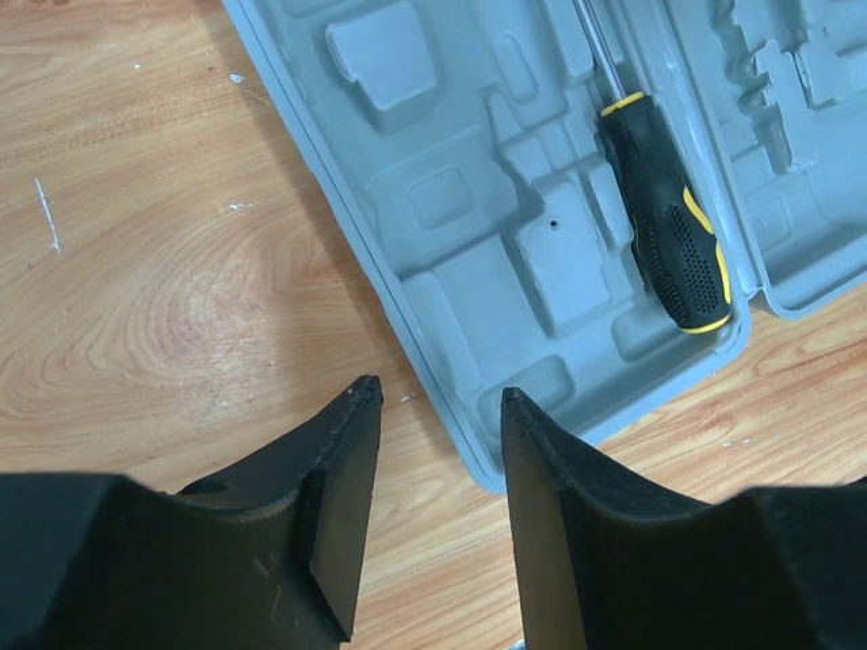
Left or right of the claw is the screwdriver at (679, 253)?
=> My answer: right.
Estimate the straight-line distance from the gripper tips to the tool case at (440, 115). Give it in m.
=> The gap is 0.094m.
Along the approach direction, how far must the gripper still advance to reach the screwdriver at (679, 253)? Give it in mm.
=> About 56mm, forward only.
